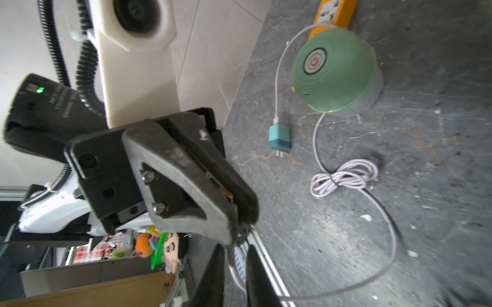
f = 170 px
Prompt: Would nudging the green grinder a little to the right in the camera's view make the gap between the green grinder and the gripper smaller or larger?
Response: Larger.

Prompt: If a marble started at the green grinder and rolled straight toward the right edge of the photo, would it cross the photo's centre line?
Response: No.

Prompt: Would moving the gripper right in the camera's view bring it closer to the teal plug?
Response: Yes.

